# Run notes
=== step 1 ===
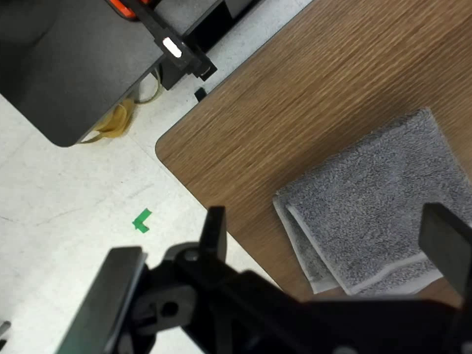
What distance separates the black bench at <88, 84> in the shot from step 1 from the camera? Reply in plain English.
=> The black bench at <88, 84> in the shot from step 1 lies at roughly 360 millimeters from the camera.
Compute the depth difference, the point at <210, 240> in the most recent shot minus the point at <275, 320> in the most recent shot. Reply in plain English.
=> Subtracting the depth of the point at <275, 320> in the most recent shot from that of the point at <210, 240> in the most recent shot gives 48 millimeters.
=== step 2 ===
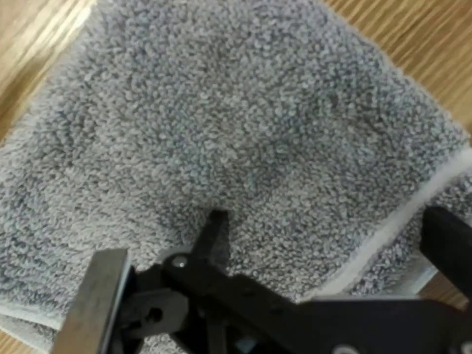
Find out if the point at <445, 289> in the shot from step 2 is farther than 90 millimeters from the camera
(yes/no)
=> yes
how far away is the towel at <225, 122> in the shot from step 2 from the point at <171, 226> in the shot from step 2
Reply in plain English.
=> The direct distance between the point at <171, 226> in the shot from step 2 and the towel at <225, 122> in the shot from step 2 works out to 50 millimeters.
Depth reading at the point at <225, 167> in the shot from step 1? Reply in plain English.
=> The point at <225, 167> in the shot from step 1 sits 379 millimeters from the camera.
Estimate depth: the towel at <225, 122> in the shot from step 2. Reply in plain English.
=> Judging by eye, the towel at <225, 122> in the shot from step 2 is 140 millimeters from the camera.
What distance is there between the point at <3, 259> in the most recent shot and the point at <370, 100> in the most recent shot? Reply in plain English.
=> A string stretched from the point at <3, 259> in the most recent shot to the point at <370, 100> in the most recent shot would measure 163 millimeters.
